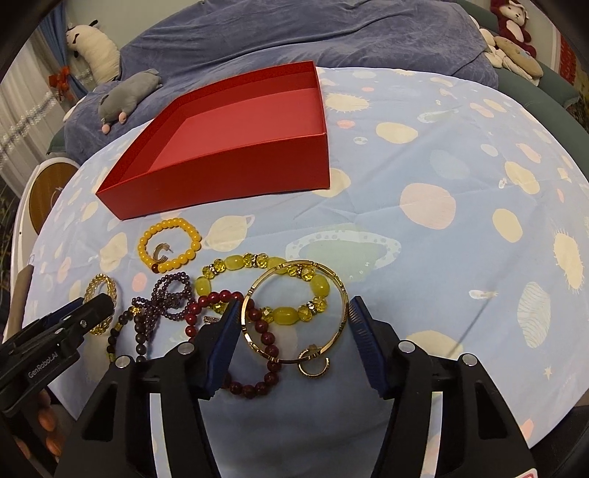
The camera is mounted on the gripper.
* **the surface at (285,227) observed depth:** 160 mm.
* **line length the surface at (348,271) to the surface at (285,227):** 54 mm.
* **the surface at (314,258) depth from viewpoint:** 143 mm.
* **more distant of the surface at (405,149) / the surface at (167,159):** The surface at (167,159).
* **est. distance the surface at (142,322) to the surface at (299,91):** 352 mm.
